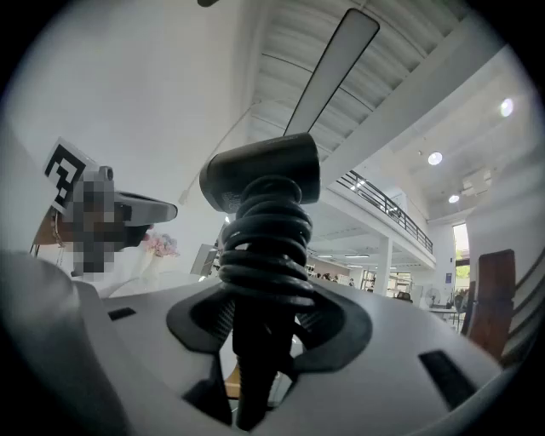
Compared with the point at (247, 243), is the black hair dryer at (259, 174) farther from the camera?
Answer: yes
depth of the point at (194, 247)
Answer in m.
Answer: It's 1.392 metres away.
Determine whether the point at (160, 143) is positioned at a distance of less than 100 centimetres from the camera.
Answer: yes
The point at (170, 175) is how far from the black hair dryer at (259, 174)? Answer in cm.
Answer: 73.0 centimetres
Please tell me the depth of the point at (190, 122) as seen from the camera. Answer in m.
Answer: The camera is 0.519 metres from the point at (190, 122).
